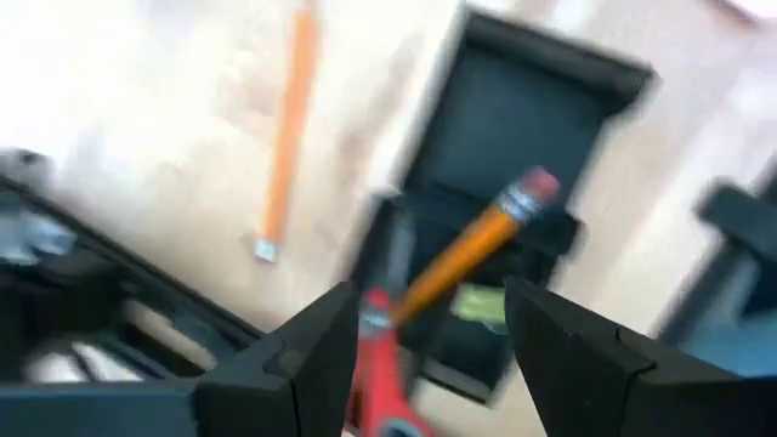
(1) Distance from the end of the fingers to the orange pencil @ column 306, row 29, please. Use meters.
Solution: 0.224 meters
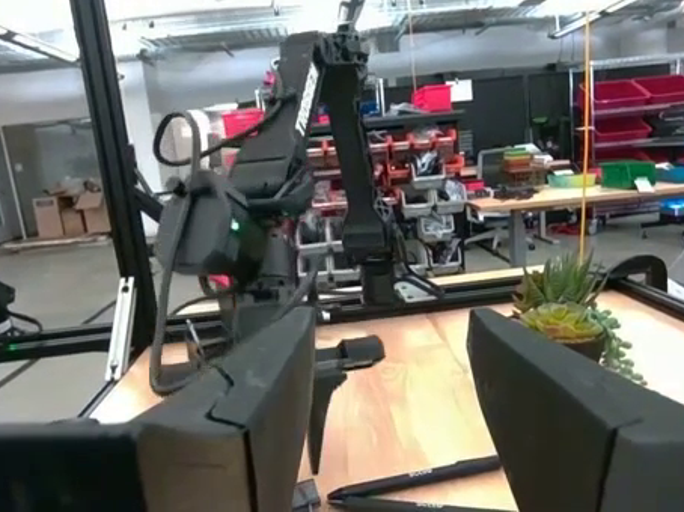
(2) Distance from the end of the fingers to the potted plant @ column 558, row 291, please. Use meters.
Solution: 0.449 meters
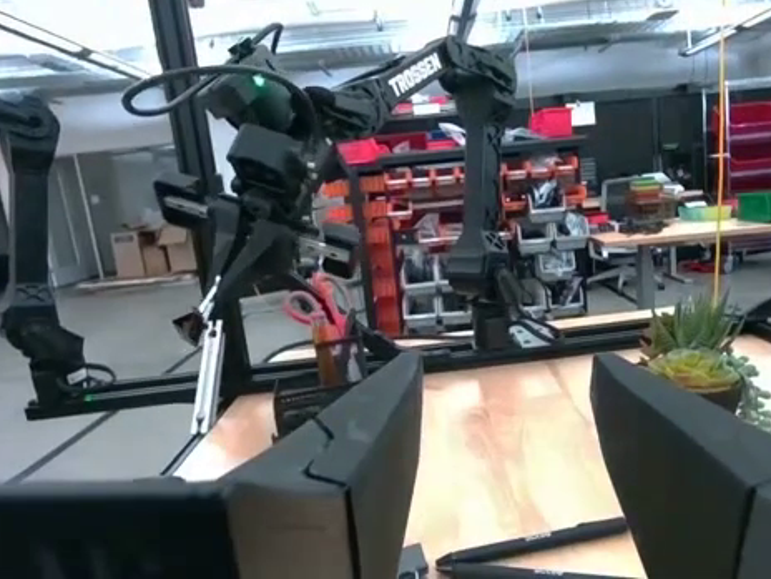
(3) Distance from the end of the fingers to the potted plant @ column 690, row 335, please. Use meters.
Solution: 0.450 meters
